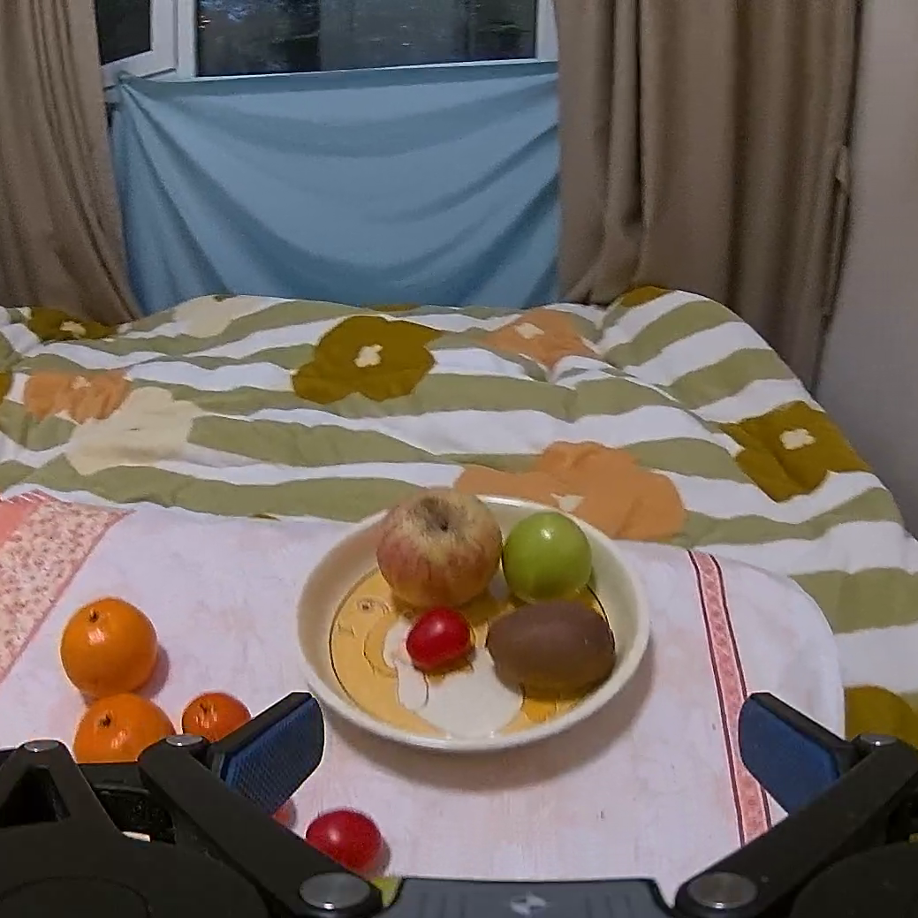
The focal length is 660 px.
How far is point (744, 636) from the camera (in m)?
0.39
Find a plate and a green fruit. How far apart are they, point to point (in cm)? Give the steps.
Plate: pixel (346, 580), depth: about 39.9 cm
Green fruit: pixel (548, 560), depth: about 37.5 cm
Gap across the image: about 12.4 cm
Depth gap = 39.9 - 37.5 = 2.4 cm
Total distance = sqrt(gap across the image^2 + depth gap^2) = sqrt(12.4^2 + 2.4^2) = 12.6 cm
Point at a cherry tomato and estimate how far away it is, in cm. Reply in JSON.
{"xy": [346, 835], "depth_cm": 25.5}
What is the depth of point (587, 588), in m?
0.41
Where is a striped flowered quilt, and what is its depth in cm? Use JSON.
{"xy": [650, 416], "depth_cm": 90.8}
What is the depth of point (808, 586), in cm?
65.2
